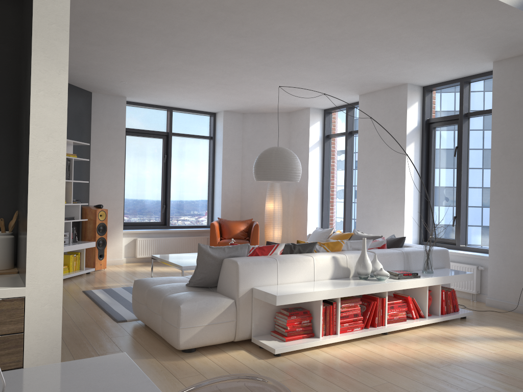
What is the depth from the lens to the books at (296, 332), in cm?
391.0
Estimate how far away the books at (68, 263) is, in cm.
680.3
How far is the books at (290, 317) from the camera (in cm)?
391.1
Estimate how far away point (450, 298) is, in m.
4.873
